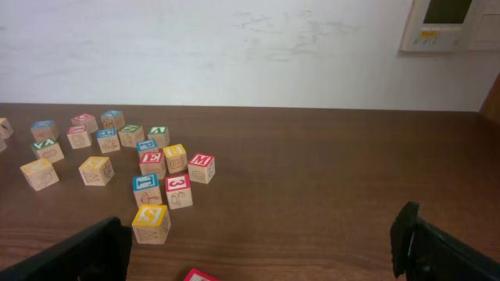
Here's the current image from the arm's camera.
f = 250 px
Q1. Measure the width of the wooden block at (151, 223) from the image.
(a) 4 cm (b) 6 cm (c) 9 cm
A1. a

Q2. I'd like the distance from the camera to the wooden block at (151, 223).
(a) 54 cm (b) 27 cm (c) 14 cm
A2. b

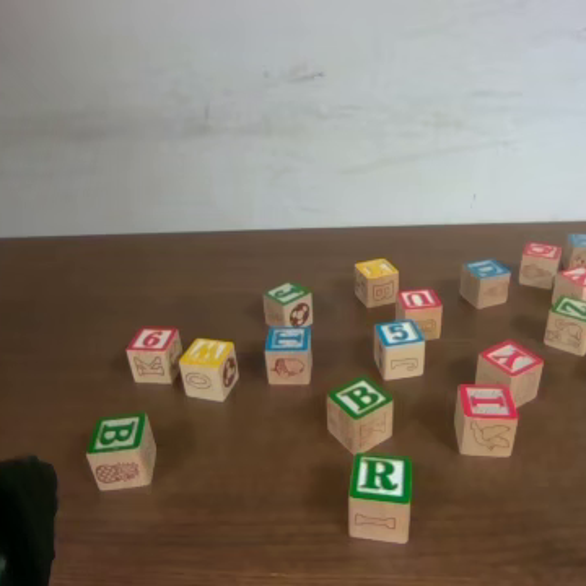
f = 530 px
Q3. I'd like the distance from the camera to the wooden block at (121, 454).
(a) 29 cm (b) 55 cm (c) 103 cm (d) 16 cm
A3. a

